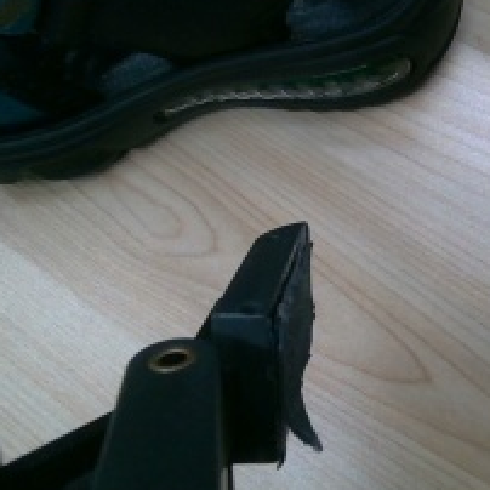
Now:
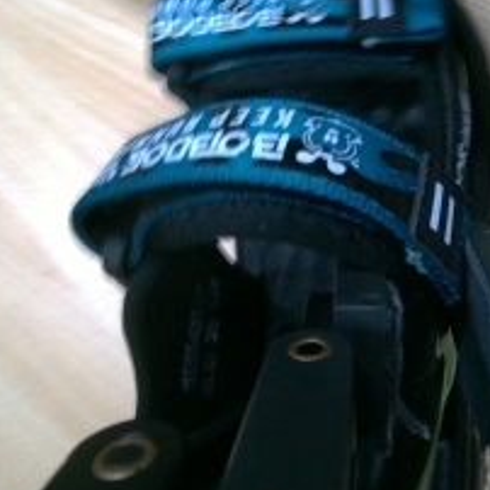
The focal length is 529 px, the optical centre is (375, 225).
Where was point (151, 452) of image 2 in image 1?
on the gripper
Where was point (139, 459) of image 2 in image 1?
on the gripper
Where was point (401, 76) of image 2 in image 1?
out of view
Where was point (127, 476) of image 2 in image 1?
on the gripper
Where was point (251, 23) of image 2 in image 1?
out of view
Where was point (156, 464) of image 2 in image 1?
on the gripper
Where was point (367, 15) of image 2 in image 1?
out of view
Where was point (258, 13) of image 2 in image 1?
out of view
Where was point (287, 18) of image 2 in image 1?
out of view
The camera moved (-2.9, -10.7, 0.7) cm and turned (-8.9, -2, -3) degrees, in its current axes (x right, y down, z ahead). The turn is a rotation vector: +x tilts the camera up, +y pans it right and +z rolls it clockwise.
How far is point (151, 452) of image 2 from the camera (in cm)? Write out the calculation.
Match in image 1: it moves with the camera, so can't triangulate
Depth ≈ 5.5 cm
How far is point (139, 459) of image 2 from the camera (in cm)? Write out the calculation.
Match in image 1: it moves with the camera, so can't triangulate
Depth ≈ 5.4 cm
